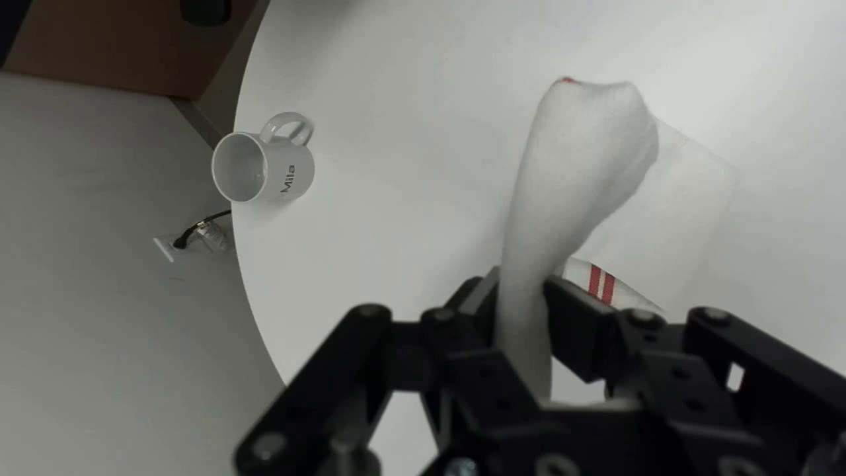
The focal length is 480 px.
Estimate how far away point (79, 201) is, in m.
1.042
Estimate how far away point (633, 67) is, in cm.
49.2
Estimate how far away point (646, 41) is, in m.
0.487
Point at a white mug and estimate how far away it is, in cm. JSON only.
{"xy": [284, 166], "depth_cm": 59.3}
